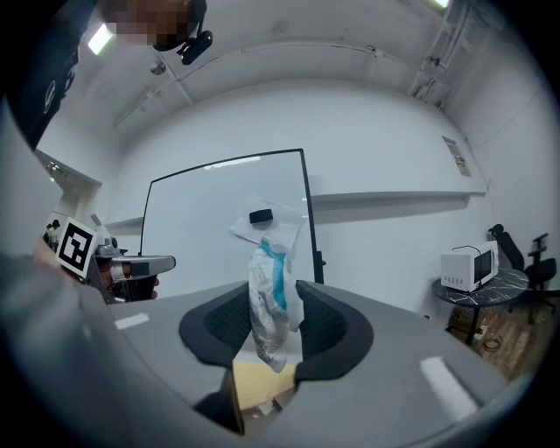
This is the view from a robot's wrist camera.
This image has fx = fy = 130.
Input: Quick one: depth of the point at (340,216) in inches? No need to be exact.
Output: 36
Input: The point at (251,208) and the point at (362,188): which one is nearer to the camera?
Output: point at (251,208)
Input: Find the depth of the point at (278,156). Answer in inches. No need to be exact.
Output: 28
